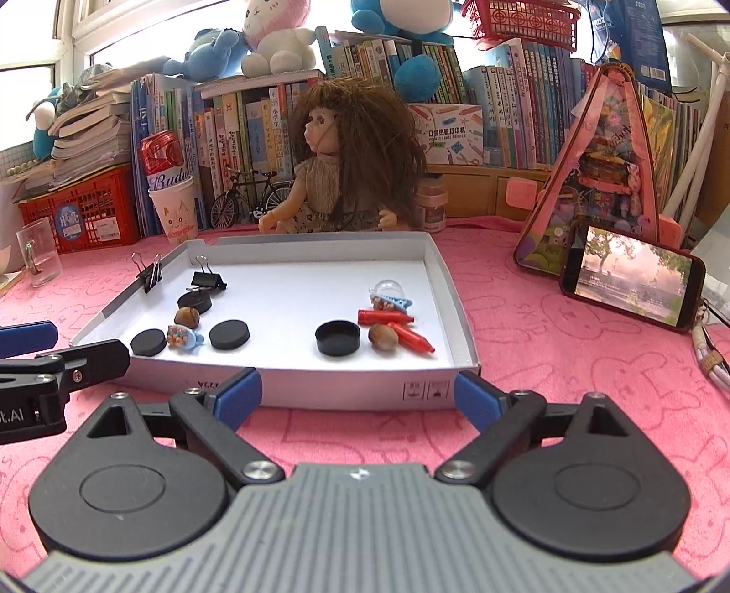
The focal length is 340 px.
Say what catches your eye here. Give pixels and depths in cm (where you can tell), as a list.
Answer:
- clear dome charm [388,289]
- pink desk [570,365]: 22.1 cm

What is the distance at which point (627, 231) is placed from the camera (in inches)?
10.46

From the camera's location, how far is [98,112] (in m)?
0.402

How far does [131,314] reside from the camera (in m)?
0.279

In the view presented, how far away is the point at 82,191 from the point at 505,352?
732mm

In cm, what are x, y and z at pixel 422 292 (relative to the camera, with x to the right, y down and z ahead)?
(5.9, 0.2, 32.4)

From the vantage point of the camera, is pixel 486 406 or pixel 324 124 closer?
pixel 486 406

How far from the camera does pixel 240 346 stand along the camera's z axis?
10.11 inches

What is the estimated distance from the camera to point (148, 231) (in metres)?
0.544

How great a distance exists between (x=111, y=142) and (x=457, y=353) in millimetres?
624

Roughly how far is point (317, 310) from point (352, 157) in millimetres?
198

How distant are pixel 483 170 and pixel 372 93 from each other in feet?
0.714

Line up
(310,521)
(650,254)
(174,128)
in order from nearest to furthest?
(310,521) < (650,254) < (174,128)

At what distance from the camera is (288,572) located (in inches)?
1.29

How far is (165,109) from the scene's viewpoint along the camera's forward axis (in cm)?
45.7

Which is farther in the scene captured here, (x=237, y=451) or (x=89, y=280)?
(x=89, y=280)

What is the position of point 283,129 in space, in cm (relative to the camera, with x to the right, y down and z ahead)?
(-12.7, -26.3, 50.3)

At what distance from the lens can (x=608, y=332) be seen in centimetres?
25.0
